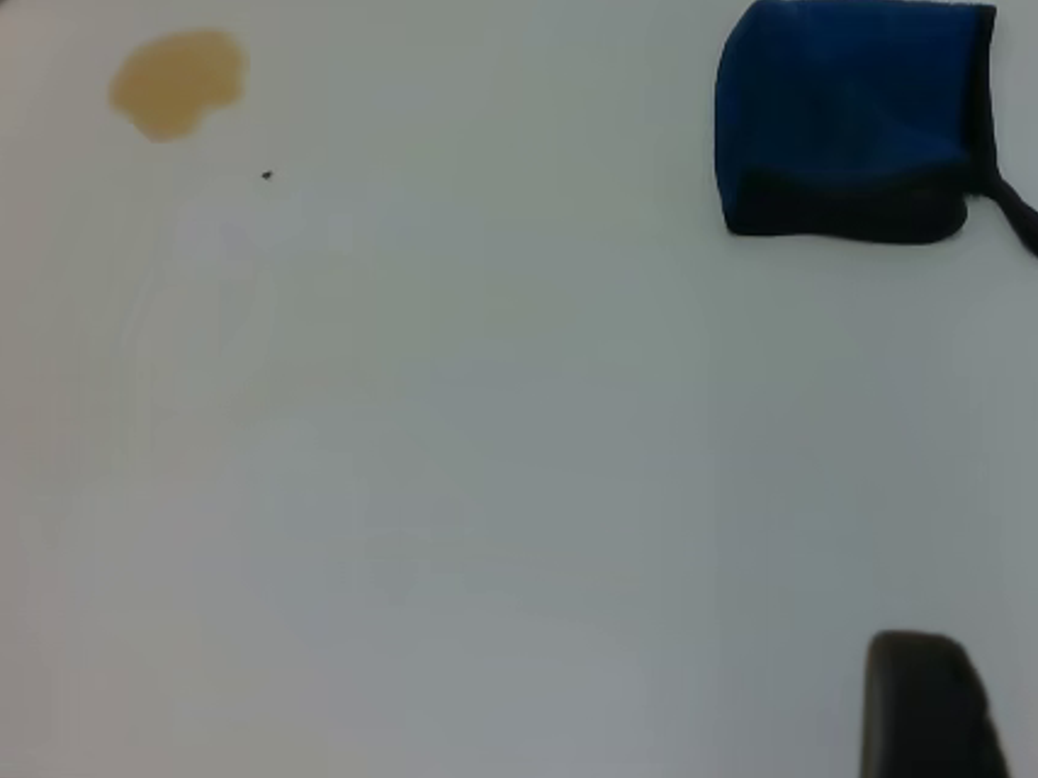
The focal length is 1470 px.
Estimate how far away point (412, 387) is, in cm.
54.8
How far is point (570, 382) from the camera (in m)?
0.55
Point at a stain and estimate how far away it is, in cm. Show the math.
Position in the image: (178, 76)
Edge pixels: (129, 116), (234, 41)
Span in the image = sqrt((234 - 129)^2 + (116 - 41)^2) = 129 px
Actual span ≈ 5.5 cm
Depth = focal length * actual span / span in the image = 1470 * 5.5 / 129 = 62.7 cm
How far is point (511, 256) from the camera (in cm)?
57.9
